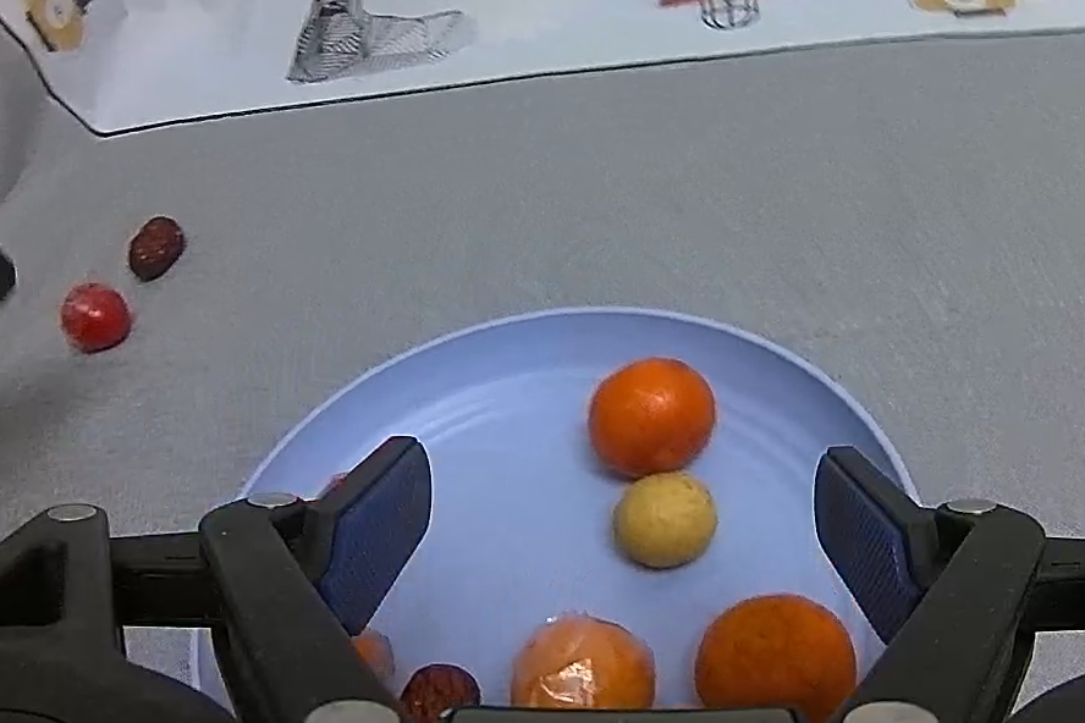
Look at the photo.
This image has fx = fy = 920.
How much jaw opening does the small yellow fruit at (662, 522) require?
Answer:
roughly 2.8 cm
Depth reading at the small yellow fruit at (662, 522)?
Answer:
I'd say 23.8 cm.
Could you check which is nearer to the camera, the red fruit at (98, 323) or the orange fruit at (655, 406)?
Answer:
The orange fruit, I think.
